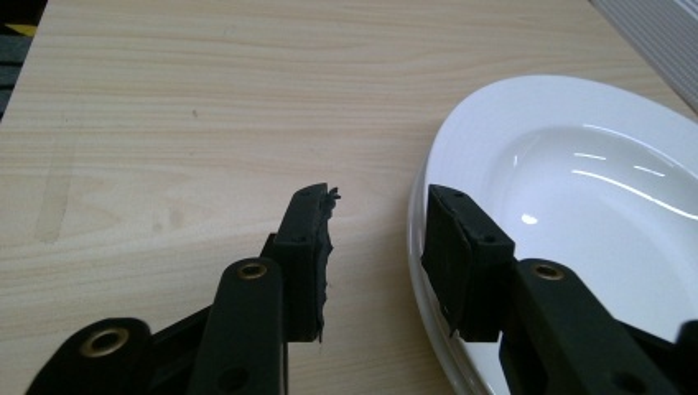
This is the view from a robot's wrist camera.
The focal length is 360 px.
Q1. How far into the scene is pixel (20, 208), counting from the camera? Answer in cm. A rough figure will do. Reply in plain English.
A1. The depth of pixel (20, 208) is 16 cm.

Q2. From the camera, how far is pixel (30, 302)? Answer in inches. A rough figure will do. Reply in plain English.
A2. Pixel (30, 302) has a depth from the camera of 6 in.

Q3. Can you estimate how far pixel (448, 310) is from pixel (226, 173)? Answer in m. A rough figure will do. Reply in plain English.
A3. The distance from pixel (226, 173) to pixel (448, 310) is 0.14 m.

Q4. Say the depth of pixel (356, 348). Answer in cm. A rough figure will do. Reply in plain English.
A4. Pixel (356, 348) is at a depth of 16 cm.

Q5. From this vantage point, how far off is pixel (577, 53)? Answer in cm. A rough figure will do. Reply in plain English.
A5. From where the picture was taken, pixel (577, 53) is about 33 cm away.

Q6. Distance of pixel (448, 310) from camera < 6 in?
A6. yes

